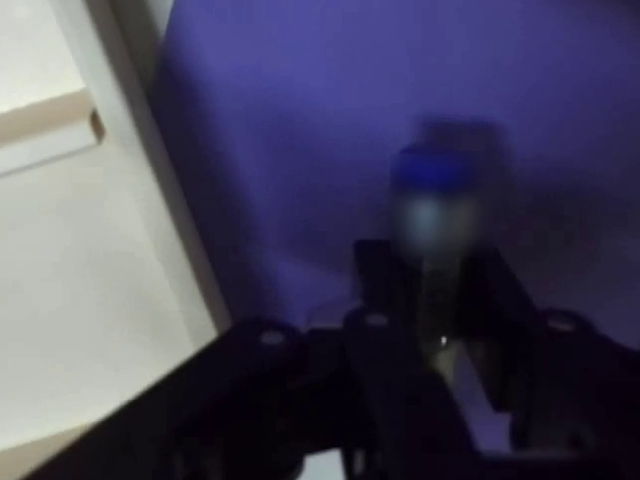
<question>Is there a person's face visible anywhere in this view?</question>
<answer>No, there's no face.</answer>
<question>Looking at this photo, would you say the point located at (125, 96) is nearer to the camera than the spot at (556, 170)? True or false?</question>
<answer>True</answer>
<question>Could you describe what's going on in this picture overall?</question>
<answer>A dark gripper reaches in from the bottom of a dim, blurry view, with a pale object with a blue top between its fingers. Behind it is a flat purple surface, and a cream-coloured structure with raised edges fills the left side.</answer>
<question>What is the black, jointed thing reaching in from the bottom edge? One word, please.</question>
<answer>Gripper</answer>
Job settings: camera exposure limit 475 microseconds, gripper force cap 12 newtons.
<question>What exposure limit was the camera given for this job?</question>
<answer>The camera's exposure limit is 475 microseconds.</answer>
